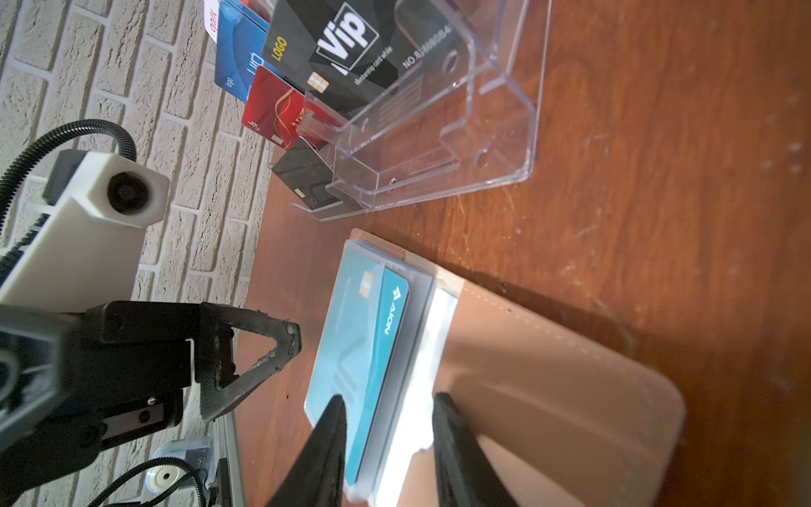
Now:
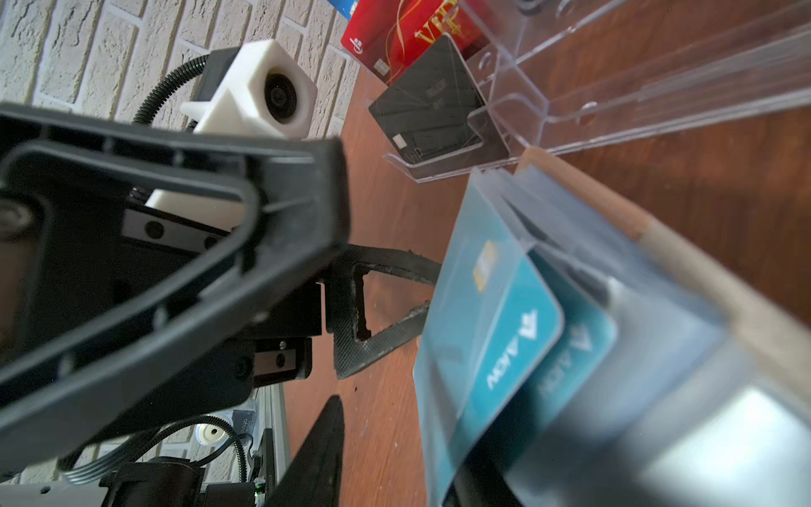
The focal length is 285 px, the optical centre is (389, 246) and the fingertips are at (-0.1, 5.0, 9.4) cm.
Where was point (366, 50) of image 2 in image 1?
[261, 128]
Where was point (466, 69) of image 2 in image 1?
[319, 157]
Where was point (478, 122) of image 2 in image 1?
[334, 190]
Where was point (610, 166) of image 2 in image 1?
[401, 220]
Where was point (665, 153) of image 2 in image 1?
[417, 215]
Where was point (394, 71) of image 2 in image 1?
[286, 143]
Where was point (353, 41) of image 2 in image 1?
[250, 123]
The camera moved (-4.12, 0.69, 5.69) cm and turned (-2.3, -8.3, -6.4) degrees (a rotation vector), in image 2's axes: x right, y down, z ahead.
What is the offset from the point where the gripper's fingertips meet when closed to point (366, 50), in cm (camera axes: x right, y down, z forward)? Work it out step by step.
In image 1: (261, 128)
Lens distortion: small
Without the rotation = (261, 128) rotated by (2.3, 8.3, 6.4) degrees = (320, 110)
Disparity in y = 110 - 50 = 60 px
Pixels from centre = 110 - 246 = -136 px
Depth = (focal length × move down - pixels from centre × move ahead) / disparity = (285 × 0.69 - (-136) × 5.69) / 60 = (196.65 - (-773.84)) / 60 = 970.49 / 60 = 16.2 cm
Right of the camera ≈ -1.3 cm
Down from the camera ≈ -10.5 cm
From the fingertips = (right, down, depth) - fingertips = (-1.3, -10.5, 16.2) - (-0.1, 5.0, 9.4) = (-1.2, -15.5, 6.8) cm
Is that point where the fingertips would close? no
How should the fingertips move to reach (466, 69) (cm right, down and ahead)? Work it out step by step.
In image 1: (319, 157)
Lens distortion: small
Without the rotation = (319, 157) rotated by (2.3, 8.3, 6.4) degrees = (372, 141)
Disparity in x = 372 - 466 = -94 px
Pixels from centre = 372 - 389 = -17 px
Depth = (focal length × move right - pixels from centre × move ahead) / disparity = (285 × (-4.12) - (-17) × 5.69) / (-94) = (-1174.2 - (-96.73)) / (-94) = -1077.47 / (-94) = 11.5 cm
Right of the camera ≈ 3.1 cm
Down from the camera ≈ -6.8 cm
From the fingertips = (right, down, depth) - fingertips = (3.1, -6.8, 11.5) - (-0.1, 5.0, 9.4) = (3.2, -11.8, 2.1) cm
Is that point where the fingertips would close? no
